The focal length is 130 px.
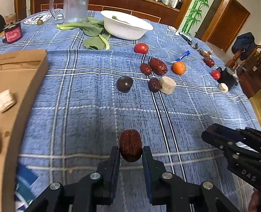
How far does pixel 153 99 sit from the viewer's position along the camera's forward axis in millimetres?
221

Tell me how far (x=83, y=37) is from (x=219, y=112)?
14.88 inches

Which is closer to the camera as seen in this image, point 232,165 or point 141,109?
point 232,165

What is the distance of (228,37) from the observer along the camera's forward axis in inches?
124.98

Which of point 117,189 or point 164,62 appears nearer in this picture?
point 117,189

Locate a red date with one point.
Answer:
(131,148)

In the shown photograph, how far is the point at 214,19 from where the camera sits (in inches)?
26.66

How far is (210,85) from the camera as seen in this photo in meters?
0.299

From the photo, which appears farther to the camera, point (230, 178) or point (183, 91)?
point (183, 91)

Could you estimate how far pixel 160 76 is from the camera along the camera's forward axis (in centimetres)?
26.7

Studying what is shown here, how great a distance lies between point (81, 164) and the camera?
0.434ft

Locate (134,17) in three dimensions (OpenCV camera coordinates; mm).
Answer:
(11, -287, 360)

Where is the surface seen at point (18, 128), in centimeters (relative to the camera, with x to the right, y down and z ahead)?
(-13.2, 2.3, 11.5)

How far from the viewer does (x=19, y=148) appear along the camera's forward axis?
0.115m

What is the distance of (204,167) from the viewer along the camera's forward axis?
16.5 cm

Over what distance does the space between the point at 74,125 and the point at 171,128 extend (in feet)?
0.460

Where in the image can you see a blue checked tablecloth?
[79,108]

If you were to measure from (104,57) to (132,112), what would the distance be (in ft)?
0.452

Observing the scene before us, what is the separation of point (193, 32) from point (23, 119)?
123.0 cm

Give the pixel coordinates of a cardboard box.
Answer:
(17, 62)
